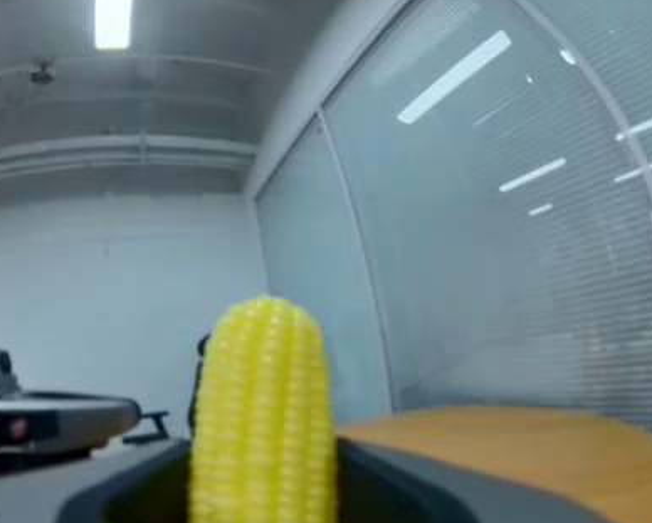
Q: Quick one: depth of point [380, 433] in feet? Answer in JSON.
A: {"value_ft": 2.3}
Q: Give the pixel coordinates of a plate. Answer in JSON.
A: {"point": null}
